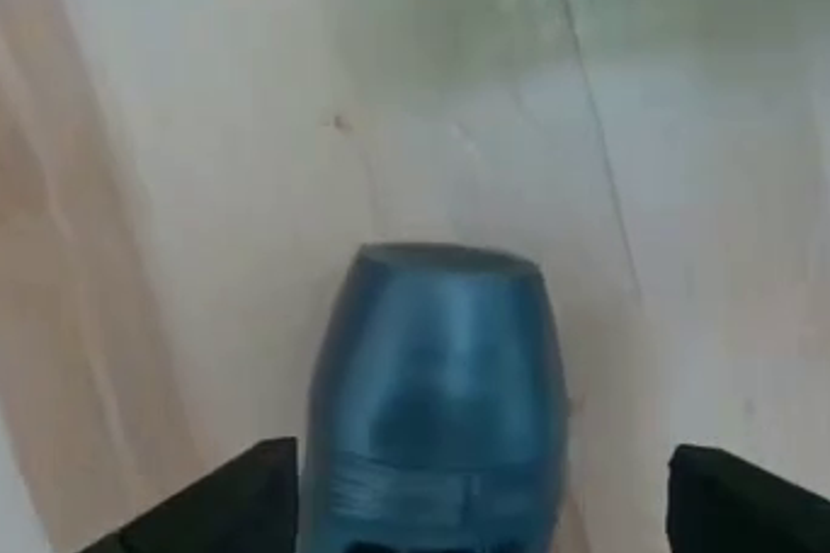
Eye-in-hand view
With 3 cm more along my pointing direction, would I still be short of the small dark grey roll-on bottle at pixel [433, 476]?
No

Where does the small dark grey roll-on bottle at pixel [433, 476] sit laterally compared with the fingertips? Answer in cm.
Left 0.7 cm

